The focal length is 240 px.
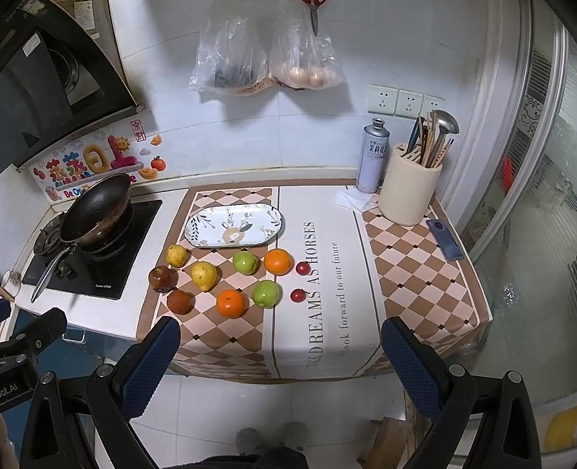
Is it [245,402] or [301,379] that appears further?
[245,402]

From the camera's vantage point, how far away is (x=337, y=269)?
0.578 metres

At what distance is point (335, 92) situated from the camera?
605 mm

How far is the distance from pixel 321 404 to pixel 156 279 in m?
0.984

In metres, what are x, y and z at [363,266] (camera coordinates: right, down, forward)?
(0.188, 0.079, 0.578)

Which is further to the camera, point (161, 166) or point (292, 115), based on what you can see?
point (161, 166)

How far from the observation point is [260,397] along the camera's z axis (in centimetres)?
100.1

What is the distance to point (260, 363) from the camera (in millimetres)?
501

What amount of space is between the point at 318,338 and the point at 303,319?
5.4 cm

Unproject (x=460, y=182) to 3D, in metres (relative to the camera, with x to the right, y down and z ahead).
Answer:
(0.577, -0.183, 0.650)

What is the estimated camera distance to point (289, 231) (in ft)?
2.192

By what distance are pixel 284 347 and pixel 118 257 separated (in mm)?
570

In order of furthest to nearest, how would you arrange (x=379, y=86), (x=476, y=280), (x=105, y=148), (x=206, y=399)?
1. (x=206, y=399)
2. (x=105, y=148)
3. (x=379, y=86)
4. (x=476, y=280)

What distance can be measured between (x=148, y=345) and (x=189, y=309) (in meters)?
0.485

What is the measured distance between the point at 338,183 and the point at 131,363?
0.811 metres

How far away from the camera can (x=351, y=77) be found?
1.855ft

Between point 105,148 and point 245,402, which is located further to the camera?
point 245,402

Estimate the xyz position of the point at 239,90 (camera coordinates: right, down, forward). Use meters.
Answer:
(-0.125, -0.388, 0.558)

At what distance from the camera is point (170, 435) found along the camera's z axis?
821 mm

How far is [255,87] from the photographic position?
0.556 m

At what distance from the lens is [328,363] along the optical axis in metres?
0.515

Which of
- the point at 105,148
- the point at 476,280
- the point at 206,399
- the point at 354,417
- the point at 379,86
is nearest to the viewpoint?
the point at 476,280

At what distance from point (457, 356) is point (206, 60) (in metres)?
1.414
